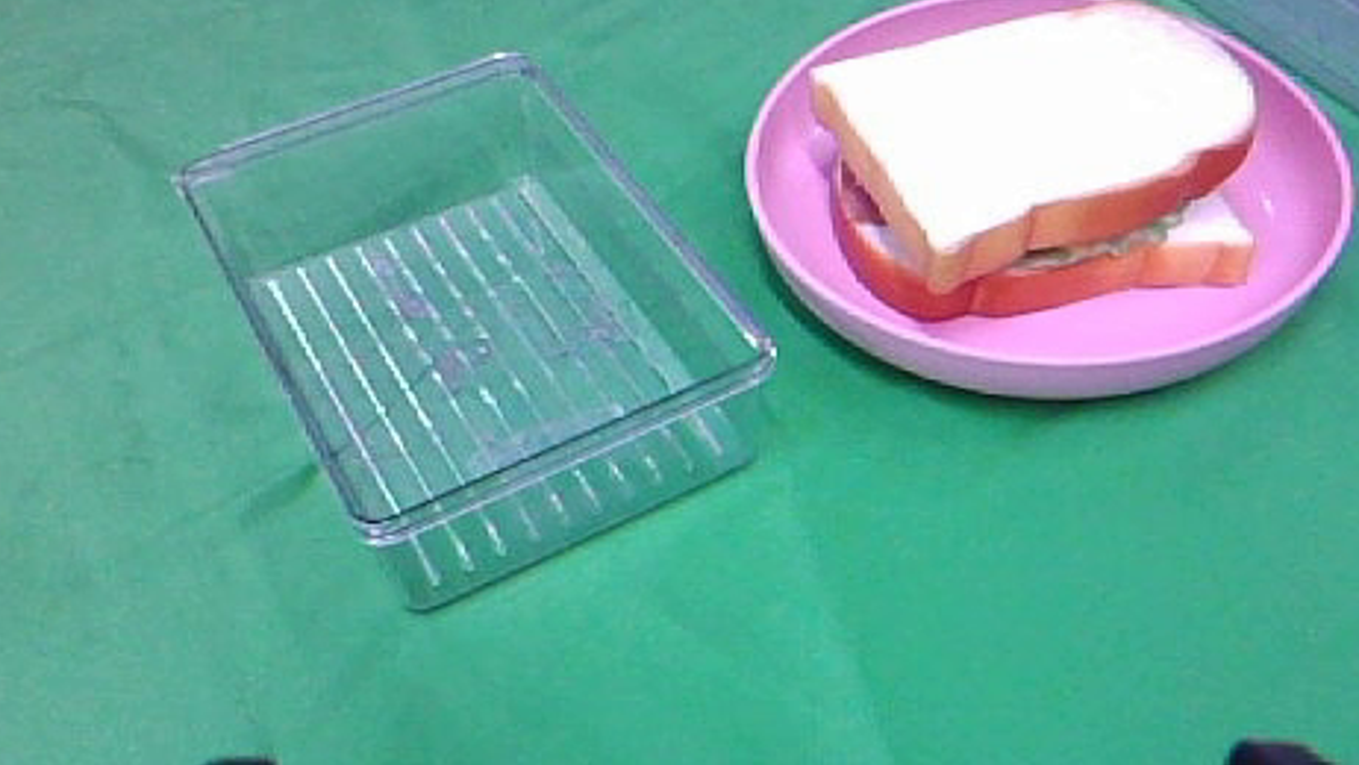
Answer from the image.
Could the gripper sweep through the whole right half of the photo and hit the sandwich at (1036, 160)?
Yes.

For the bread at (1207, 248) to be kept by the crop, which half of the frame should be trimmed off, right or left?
Left.

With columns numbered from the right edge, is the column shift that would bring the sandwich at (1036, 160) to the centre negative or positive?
Positive.

